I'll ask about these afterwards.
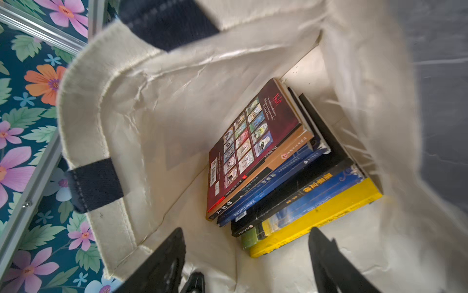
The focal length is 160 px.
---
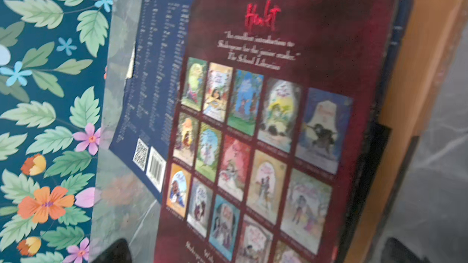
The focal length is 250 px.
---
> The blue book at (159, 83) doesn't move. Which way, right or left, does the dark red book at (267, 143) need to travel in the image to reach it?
left
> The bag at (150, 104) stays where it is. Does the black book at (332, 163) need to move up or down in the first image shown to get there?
up
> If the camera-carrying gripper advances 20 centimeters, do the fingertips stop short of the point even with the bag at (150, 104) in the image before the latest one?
nope
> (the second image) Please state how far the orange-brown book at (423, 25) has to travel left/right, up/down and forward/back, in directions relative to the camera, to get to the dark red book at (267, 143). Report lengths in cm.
5.9 centimeters left, then 4.7 centimeters down, then 3.0 centimeters forward
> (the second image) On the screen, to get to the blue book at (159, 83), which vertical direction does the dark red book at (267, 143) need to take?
up
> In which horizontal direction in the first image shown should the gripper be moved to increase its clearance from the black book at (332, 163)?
left
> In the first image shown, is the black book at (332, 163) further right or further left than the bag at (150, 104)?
right
